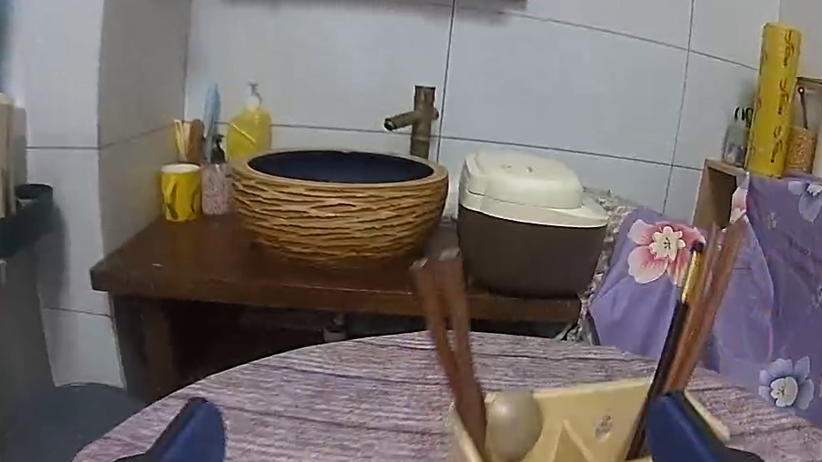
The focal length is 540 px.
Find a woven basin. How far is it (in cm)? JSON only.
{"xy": [343, 210], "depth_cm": 79.6}
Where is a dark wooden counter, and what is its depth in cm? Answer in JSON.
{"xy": [206, 272], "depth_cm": 79.5}
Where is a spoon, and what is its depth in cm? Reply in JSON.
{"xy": [515, 424], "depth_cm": 27.6}
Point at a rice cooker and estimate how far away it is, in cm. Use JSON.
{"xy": [528, 219], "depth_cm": 76.1}
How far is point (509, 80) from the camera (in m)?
1.191
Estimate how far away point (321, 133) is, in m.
1.186
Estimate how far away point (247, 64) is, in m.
1.118
